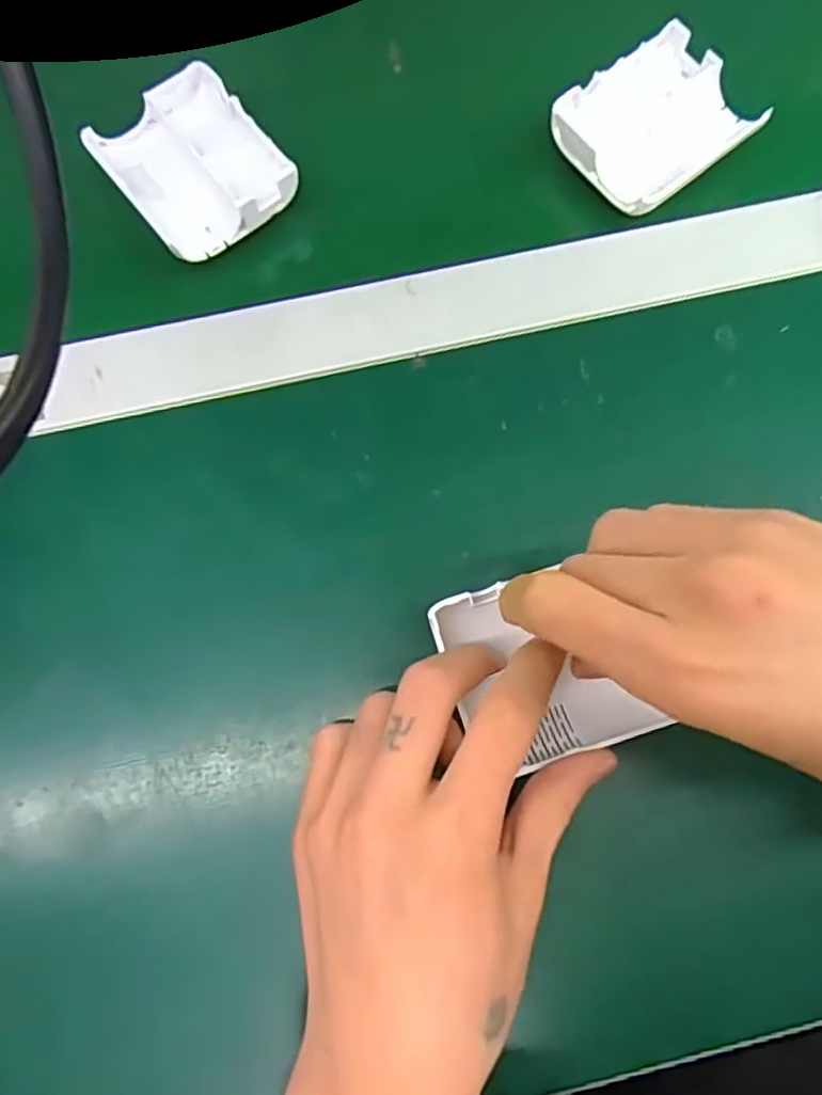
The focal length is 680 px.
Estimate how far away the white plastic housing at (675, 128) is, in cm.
32.0
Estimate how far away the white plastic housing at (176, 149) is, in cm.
31.7
